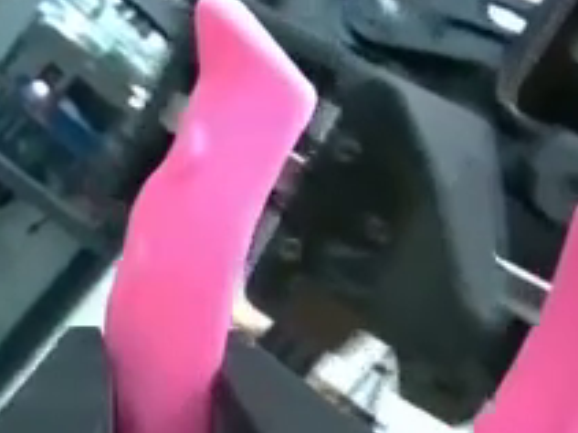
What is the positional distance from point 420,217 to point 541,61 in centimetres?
5.3

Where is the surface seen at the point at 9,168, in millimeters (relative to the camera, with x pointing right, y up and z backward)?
(-1194, 206, -3672)

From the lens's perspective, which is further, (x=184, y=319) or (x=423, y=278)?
(x=423, y=278)

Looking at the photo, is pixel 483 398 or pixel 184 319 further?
pixel 483 398

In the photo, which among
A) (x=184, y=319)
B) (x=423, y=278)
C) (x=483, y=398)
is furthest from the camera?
(x=423, y=278)

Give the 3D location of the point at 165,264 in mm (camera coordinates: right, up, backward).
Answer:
(-14, -5, -96)

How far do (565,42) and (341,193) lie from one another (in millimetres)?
59

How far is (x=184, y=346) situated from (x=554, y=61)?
0.496 ft

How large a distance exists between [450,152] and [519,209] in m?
0.035

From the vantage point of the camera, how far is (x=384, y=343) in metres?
0.190

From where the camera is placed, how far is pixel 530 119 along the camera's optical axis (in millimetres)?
228

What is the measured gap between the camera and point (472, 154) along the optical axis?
20.2 cm

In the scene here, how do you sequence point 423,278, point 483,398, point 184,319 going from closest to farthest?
1. point 184,319
2. point 483,398
3. point 423,278

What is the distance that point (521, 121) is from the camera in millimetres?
229

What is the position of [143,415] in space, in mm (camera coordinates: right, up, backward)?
(-16, -21, -94)

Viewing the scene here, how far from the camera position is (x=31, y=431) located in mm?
74

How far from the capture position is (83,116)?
3.802 m

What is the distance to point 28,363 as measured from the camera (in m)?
3.753

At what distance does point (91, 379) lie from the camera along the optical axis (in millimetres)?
88

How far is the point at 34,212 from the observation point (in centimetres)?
370.7

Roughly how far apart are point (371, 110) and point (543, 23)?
43mm

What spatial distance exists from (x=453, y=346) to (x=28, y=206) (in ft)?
12.187
